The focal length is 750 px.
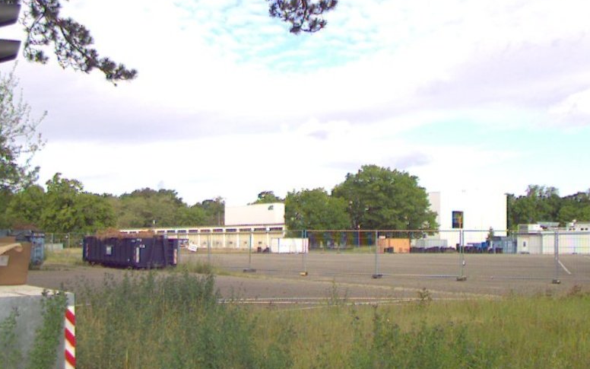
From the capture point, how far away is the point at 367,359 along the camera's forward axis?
19.4ft

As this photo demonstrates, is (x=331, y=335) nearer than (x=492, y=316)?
Yes

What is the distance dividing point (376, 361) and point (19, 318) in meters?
2.85

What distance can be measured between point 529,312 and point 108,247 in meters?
29.7

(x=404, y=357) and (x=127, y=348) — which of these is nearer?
(x=404, y=357)

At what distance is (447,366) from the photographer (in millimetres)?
5981

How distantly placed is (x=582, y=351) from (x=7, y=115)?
2771 centimetres

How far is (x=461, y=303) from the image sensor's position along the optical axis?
12399 millimetres

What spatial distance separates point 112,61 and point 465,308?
805cm

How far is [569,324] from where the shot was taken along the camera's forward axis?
36.0ft

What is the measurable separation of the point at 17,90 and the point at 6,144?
10.1ft

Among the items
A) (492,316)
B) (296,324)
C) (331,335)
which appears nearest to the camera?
(331,335)

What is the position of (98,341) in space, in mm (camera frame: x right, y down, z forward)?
(-1816, 1390, 6658)

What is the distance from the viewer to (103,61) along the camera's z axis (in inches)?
585

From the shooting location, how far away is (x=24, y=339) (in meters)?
4.76

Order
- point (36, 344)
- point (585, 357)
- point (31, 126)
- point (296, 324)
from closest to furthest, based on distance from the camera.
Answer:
point (36, 344), point (585, 357), point (296, 324), point (31, 126)

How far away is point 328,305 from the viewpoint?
12.1 m

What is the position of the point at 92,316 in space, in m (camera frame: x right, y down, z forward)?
(-2.24, 1.39, 7.95)

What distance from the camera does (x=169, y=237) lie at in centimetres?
3750

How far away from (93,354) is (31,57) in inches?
365

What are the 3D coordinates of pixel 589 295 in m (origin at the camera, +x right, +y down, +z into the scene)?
(5.12, 1.91, 13.84)

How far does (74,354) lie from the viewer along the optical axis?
6637 millimetres
